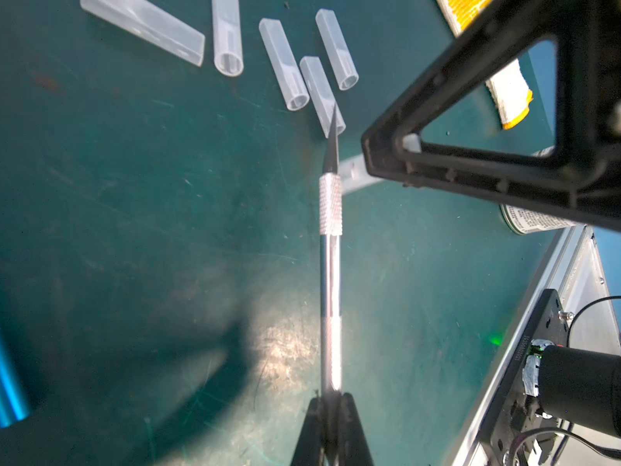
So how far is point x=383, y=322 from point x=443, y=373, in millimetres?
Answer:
74
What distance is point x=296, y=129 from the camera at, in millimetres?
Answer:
143
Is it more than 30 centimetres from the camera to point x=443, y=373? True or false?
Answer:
False
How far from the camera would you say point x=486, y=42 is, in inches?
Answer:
2.8
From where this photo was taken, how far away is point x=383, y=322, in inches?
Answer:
6.3
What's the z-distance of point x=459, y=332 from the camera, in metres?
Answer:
0.196
